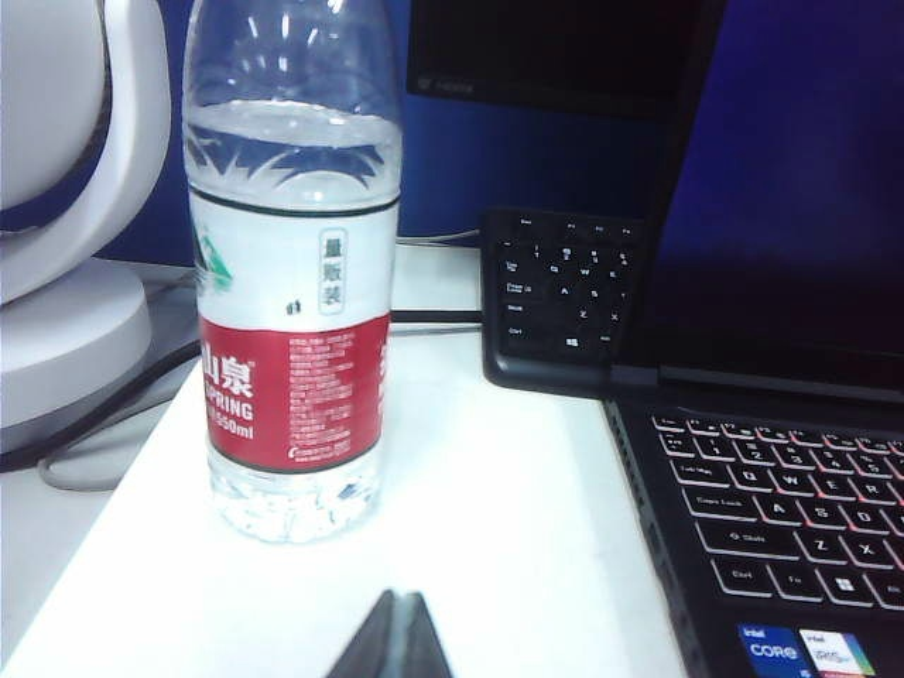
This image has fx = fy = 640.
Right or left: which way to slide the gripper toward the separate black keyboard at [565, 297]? Right
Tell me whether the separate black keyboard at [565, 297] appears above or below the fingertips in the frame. Above
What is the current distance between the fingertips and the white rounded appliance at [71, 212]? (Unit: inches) 13.4 inches
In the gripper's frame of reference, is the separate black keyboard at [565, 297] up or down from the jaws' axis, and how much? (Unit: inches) Down: 3.3 inches
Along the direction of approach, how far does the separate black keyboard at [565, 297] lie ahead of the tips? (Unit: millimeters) 286 millimeters
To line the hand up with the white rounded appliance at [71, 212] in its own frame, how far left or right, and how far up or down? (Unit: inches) Left: 8.0 inches, down: 1.1 inches
